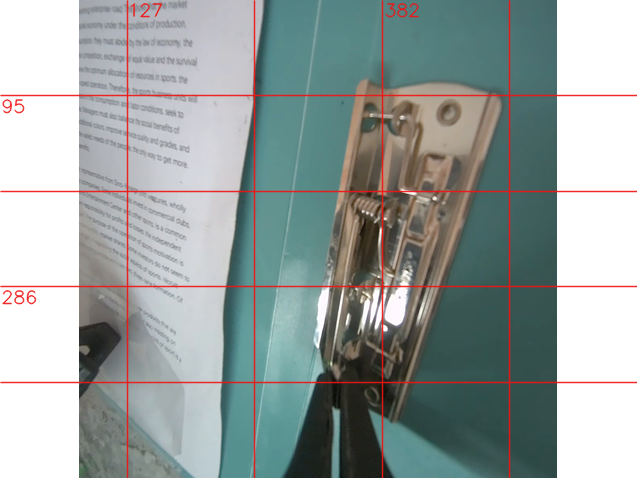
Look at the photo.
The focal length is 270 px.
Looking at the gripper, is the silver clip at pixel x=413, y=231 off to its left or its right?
right

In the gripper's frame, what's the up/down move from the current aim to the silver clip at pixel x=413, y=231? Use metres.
up by 0.05

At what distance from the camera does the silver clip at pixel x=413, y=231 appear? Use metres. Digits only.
0.08

